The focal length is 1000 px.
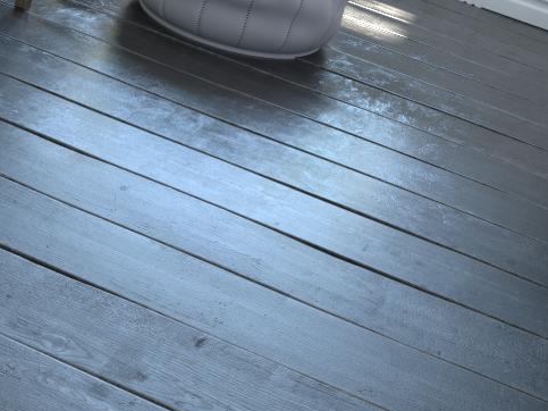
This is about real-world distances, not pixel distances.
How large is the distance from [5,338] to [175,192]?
0.52 m

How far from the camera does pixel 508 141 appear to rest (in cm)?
244

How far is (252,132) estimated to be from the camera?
2094 mm

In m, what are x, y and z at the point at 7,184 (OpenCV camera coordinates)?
(-0.43, -0.04, 1.65)

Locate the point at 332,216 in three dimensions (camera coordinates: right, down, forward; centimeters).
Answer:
(11, 2, 186)

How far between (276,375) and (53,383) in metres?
0.30

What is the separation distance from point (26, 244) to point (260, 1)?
1.05 metres

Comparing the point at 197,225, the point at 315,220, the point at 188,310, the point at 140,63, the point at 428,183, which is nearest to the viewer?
the point at 188,310

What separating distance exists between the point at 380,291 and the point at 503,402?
0.92 ft

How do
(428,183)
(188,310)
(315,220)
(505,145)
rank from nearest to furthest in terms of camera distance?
(188,310) < (315,220) < (428,183) < (505,145)

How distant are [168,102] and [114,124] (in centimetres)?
19

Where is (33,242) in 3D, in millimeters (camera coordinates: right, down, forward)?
(-359, 52, 1534)

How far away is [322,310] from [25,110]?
0.71 m

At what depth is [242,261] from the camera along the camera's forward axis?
164cm

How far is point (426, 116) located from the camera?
2441 mm

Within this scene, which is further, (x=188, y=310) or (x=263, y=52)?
(x=263, y=52)

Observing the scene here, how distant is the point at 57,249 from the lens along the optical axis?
5.03ft

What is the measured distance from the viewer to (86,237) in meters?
1.58

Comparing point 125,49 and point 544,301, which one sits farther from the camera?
point 125,49

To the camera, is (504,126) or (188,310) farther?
(504,126)

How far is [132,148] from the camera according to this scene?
1881 mm

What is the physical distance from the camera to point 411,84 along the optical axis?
262 centimetres

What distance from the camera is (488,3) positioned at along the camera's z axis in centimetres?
356
